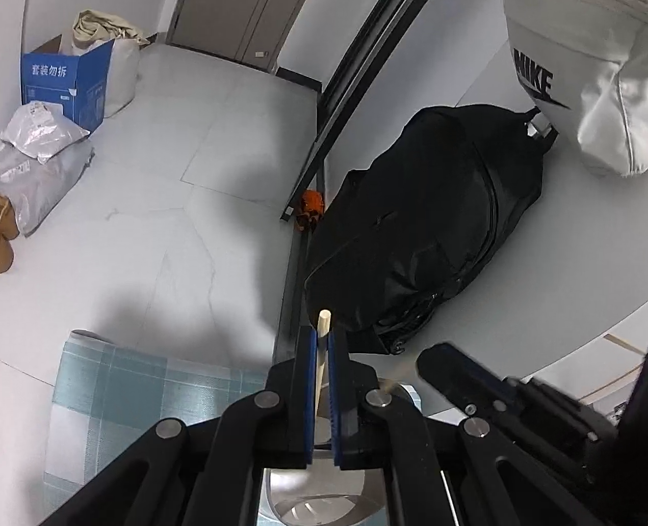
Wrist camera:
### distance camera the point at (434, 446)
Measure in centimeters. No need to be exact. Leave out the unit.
6

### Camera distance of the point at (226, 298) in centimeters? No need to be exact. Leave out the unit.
84

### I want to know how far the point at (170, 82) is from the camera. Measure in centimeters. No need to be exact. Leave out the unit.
137

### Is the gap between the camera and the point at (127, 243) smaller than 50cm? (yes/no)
no

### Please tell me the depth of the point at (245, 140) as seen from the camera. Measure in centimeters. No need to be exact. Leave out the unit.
133

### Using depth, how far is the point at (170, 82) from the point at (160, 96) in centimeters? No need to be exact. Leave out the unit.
19

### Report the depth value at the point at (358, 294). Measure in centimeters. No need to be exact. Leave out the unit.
45

